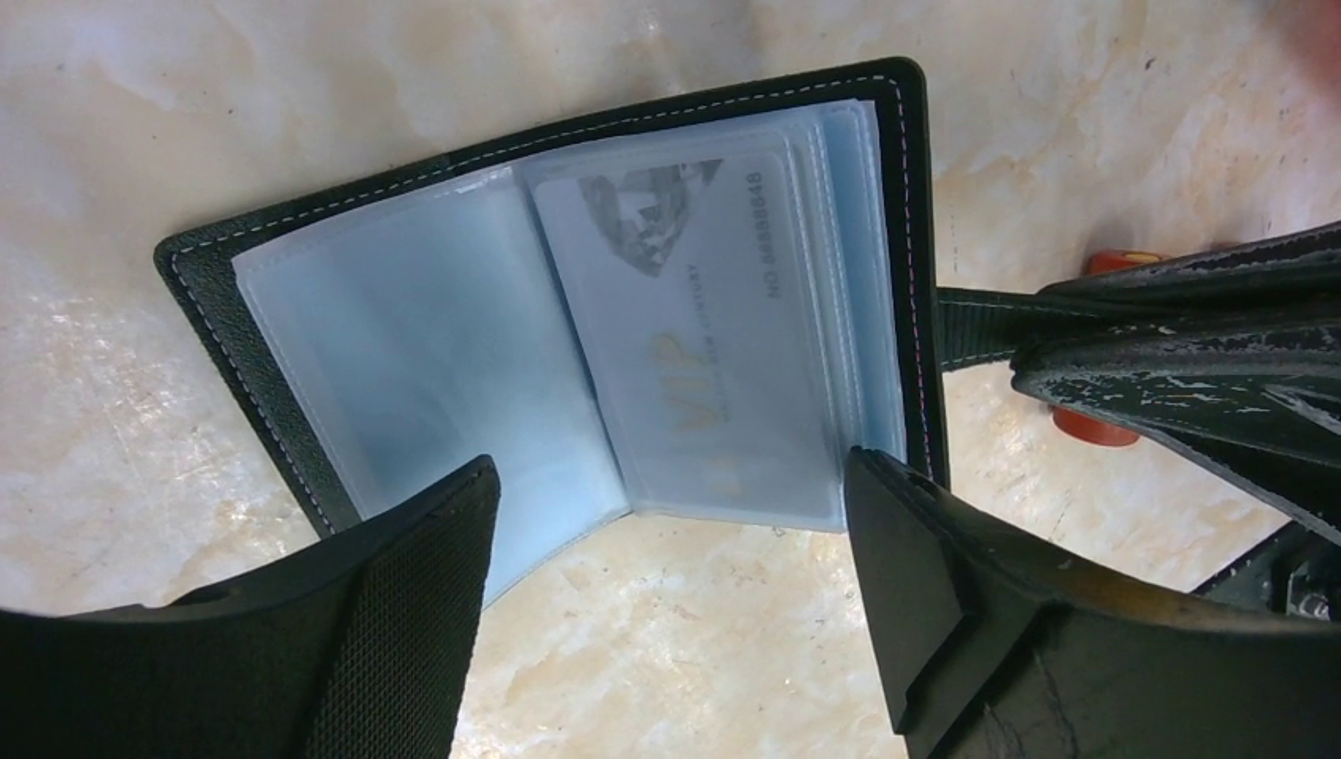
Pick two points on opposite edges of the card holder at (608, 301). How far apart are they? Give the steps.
True size ≈ 13.6 cm
Edges: (249, 414), (932, 278)
Size in pixels = √((932 − 249)² + (414 − 278)²) = 696 px
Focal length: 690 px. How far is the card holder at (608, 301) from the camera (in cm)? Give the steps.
Distance = focal length × true size ÷ size in pixels = 690 × 13.6 ÷ 696 = 13.5 cm
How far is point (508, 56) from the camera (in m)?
0.14
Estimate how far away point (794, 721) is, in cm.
25.7
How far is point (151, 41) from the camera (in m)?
0.12
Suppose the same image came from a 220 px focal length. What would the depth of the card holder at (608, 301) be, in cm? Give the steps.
Distance = focal length × true size ÷ size in pixels = 220 × 13.6 ÷ 696 = 4.3 cm
